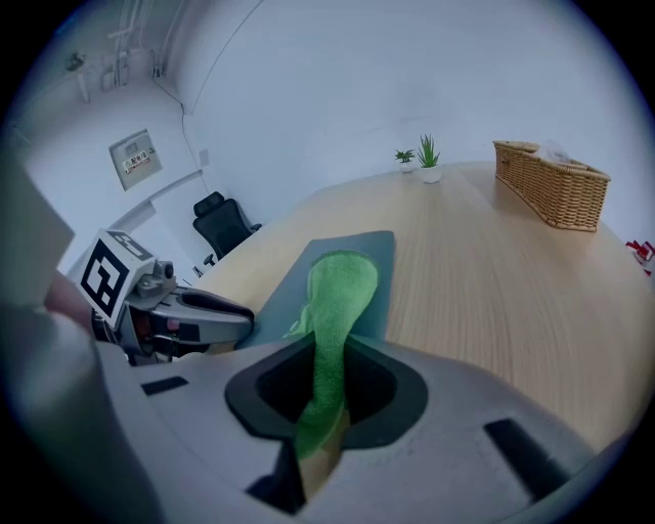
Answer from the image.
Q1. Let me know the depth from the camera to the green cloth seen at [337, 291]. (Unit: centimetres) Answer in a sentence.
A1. The distance between the lens and the green cloth seen at [337, 291] is 10.3 centimetres.

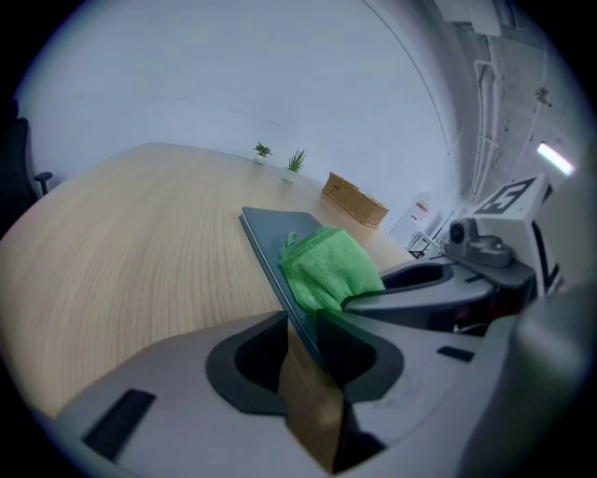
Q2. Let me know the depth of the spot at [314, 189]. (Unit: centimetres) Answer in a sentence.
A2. The distance between the lens and the spot at [314, 189] is 61.4 centimetres.

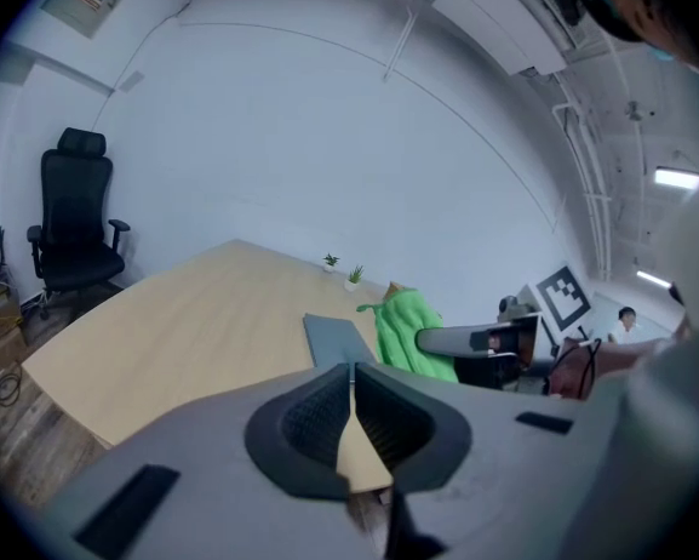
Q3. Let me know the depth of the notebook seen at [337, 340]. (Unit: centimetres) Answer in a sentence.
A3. The distance between the lens and the notebook seen at [337, 340] is 43.6 centimetres.

